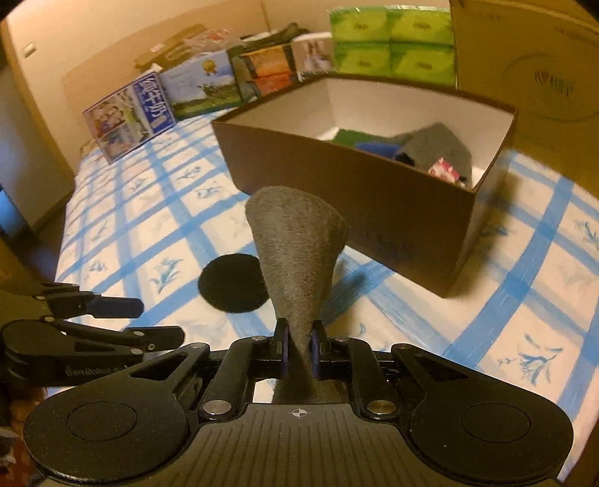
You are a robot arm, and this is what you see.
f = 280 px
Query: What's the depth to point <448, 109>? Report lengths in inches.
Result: 12.5 inches
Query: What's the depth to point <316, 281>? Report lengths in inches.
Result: 6.0 inches
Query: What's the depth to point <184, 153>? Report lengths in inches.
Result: 23.7 inches
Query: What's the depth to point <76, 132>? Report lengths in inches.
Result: 44.5 inches
